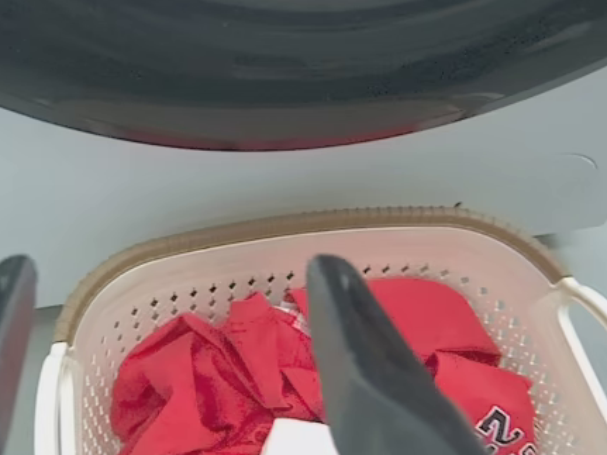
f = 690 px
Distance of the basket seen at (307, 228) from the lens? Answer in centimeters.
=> about 40.6 cm
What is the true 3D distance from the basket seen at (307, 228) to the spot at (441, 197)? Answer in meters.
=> about 0.121 m
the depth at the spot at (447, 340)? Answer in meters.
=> about 0.436 m
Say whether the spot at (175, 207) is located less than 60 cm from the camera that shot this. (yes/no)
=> yes
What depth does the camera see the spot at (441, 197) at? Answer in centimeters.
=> about 48.7 cm
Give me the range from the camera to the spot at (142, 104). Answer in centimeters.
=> about 28.8 cm
